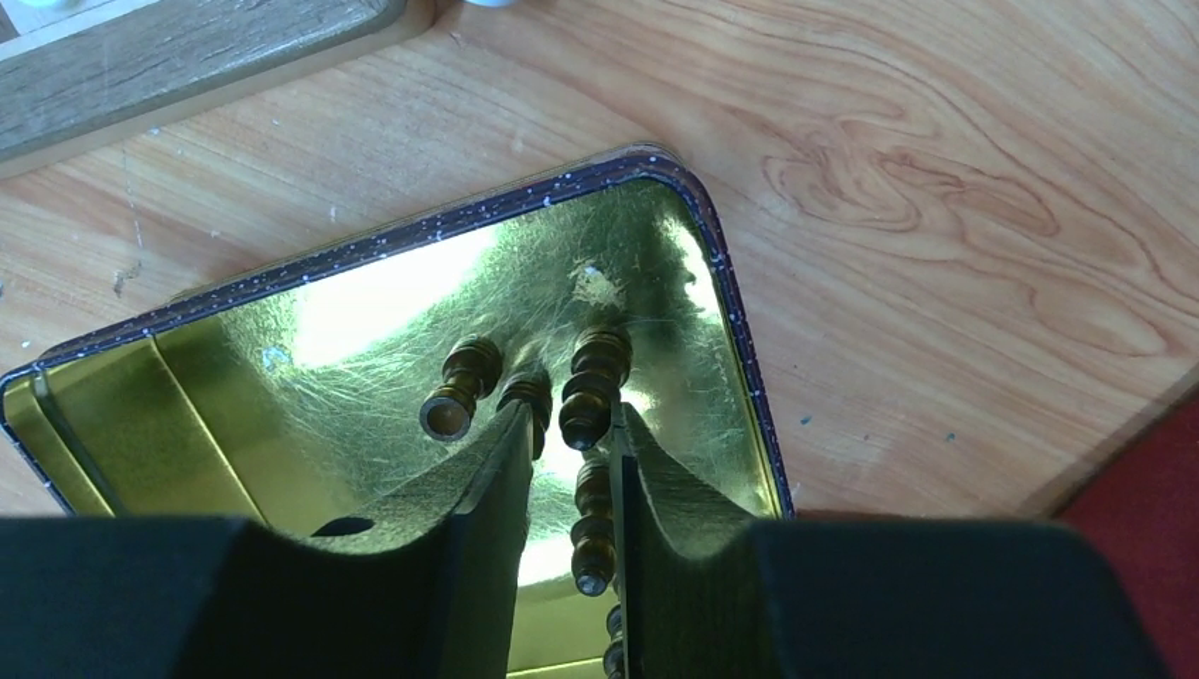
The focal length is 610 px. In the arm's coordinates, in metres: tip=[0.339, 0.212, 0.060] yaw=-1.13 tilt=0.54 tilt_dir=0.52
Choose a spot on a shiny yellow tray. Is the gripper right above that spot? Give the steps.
Shiny yellow tray: pixel (539, 262)
Where the gripper would land: (569, 416)
Gap right in the picture: about -0.008 m
Gap up in the picture: about 0.035 m
Picture right, in the arm's axes = (cos(yaw), sin(yaw)) = (cos(-1.13), sin(-1.13)) = (0.427, -0.904)
Picture up, in the arm's axes = (-sin(yaw), cos(yaw)) = (0.904, 0.427)
Move = gap right * picture right + gap up * picture up = -0.008 * (0.427, -0.904) + 0.035 * (0.904, 0.427) = (0.028, 0.022) m
Goal = tip + move = (0.339, 0.212) + (0.028, 0.022) = (0.367, 0.234) m
Length of the move = sqrt(0.028^2 + 0.022^2) = 0.036 m
Lined up (within 0.02 m)? 0.036 >= 0.02, so no
